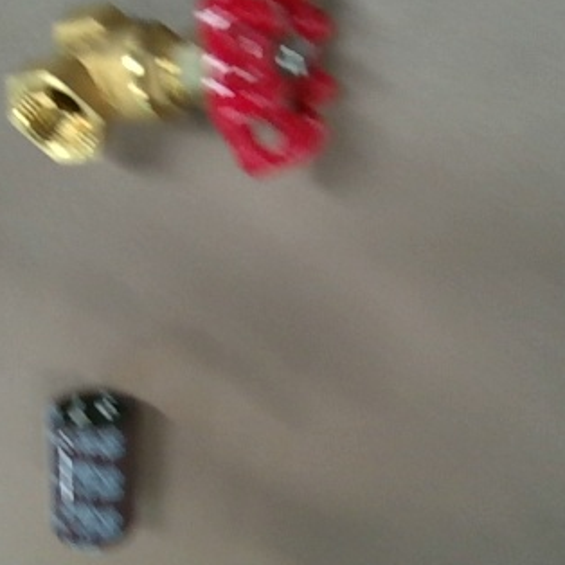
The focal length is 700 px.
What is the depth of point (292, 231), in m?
0.20
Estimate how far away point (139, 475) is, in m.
0.25
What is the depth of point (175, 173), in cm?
20.2
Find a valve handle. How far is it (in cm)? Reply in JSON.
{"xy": [265, 33], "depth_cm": 13.9}
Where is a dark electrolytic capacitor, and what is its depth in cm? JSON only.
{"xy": [89, 423], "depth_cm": 22.0}
